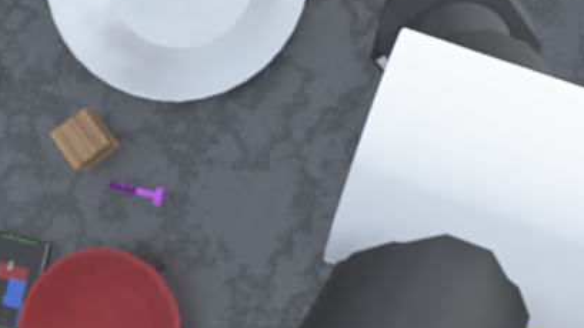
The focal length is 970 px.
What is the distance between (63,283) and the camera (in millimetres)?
764

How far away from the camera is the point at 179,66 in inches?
30.52

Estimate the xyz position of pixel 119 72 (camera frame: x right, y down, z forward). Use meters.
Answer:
(-0.136, -0.073, 0.772)

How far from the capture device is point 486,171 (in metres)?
0.35

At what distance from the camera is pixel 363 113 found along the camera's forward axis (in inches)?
30.33

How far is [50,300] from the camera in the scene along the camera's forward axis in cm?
76.4

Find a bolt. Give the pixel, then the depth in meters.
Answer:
(140,191), 0.772 meters

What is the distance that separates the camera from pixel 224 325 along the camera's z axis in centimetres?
77.0

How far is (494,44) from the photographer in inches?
16.65

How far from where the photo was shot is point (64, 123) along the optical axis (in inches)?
29.76
